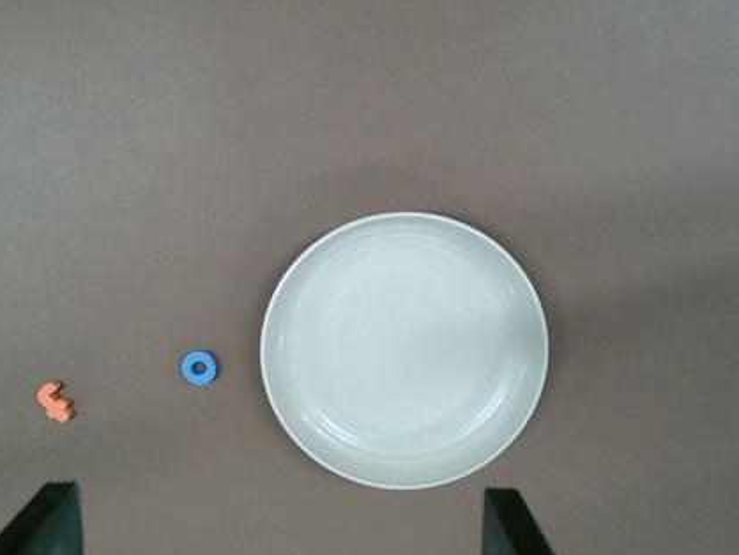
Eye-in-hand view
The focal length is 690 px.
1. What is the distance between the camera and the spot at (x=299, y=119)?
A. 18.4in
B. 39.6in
A.
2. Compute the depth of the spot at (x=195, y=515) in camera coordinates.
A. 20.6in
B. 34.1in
A.
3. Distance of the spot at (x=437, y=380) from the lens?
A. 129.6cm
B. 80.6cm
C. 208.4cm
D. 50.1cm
D.
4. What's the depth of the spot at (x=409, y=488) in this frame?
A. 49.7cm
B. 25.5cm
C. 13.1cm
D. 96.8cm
A.
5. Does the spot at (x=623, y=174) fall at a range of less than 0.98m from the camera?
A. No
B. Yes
B.
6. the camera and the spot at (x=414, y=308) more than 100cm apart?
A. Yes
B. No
B.
